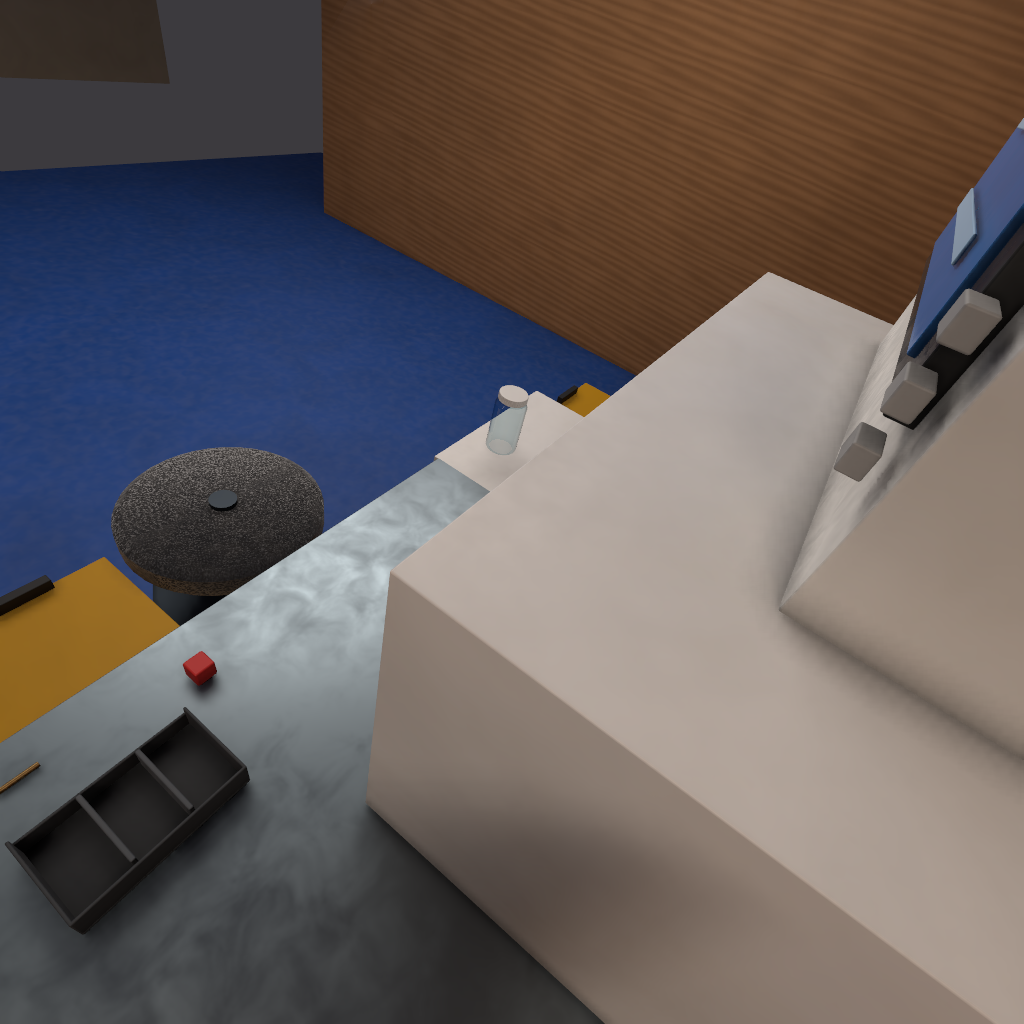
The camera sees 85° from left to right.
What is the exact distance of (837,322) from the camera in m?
1.018

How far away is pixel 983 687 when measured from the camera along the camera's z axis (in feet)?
1.289

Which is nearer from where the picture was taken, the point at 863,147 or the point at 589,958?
the point at 589,958

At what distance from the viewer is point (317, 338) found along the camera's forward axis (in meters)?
2.947

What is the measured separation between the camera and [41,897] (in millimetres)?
593

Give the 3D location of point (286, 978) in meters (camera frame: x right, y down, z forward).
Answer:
(-0.239, 0.495, 0.590)

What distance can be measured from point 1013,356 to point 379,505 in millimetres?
970

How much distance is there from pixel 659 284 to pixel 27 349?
3.036m

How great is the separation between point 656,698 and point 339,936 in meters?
0.520

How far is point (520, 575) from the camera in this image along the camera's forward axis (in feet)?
1.386

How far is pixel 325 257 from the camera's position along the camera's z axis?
3.667 m

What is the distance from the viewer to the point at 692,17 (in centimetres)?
245.6

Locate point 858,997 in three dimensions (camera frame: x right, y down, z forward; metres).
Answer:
(0.208, 0.292, 0.335)

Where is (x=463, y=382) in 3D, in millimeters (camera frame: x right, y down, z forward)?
(-258, -688, 2954)

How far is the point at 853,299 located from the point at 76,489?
333.1 cm

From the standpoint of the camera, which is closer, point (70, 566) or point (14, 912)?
point (14, 912)

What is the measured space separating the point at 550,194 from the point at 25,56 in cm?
521.3

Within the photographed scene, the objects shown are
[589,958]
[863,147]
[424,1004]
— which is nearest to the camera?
[589,958]

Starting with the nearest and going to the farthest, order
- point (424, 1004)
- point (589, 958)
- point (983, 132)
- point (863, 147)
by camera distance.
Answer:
point (589, 958) < point (424, 1004) < point (983, 132) < point (863, 147)

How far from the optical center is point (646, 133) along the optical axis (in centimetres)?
277.2

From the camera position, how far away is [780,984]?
0.376 m

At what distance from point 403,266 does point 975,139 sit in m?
3.060
